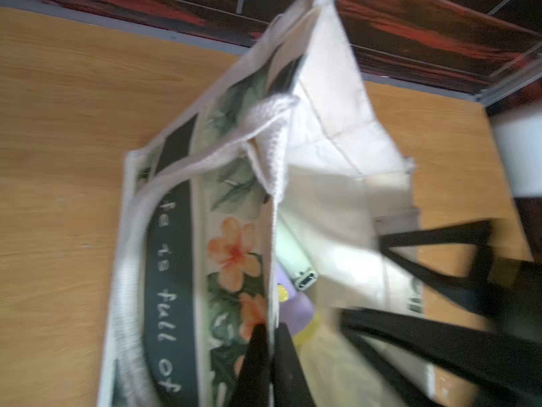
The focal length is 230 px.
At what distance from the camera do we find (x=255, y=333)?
0.085m

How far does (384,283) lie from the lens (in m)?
0.207

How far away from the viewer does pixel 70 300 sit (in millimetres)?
250

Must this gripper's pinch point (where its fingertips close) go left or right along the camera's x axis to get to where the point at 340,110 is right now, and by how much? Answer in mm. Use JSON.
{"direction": "right", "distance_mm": 51}

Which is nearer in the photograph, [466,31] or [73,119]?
[73,119]

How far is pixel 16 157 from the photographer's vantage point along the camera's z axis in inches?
10.32

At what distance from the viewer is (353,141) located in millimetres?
181

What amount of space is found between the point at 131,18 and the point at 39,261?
14.07 inches

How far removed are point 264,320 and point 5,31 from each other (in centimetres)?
47.3

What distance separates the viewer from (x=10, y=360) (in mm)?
222

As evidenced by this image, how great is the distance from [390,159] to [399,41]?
416 mm

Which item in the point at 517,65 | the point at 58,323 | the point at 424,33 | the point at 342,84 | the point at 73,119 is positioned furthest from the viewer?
the point at 517,65

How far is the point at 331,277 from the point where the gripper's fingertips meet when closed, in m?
0.162

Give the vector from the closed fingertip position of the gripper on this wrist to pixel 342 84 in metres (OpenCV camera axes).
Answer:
(0.047, -0.121, 0.050)

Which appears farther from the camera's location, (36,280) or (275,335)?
(36,280)

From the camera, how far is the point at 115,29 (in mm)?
344

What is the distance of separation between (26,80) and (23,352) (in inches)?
12.01

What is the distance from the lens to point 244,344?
10.4 centimetres

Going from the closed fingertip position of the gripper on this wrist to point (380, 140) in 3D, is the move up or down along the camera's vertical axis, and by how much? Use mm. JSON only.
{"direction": "up", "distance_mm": 97}

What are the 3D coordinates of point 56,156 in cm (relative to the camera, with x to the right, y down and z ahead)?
(-26.9, -5.5, 27.7)

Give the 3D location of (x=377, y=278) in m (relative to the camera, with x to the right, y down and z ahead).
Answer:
(0.097, 0.064, 0.210)

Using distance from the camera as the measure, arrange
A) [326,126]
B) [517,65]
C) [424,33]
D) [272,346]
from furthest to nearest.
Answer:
[517,65] > [424,33] > [326,126] > [272,346]

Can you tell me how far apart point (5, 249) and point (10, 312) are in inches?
2.48

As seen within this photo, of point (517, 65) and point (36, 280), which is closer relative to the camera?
point (36, 280)

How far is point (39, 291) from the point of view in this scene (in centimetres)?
24.2

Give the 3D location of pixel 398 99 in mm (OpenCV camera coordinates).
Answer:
(304, -231, 554)

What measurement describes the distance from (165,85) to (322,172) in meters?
0.293
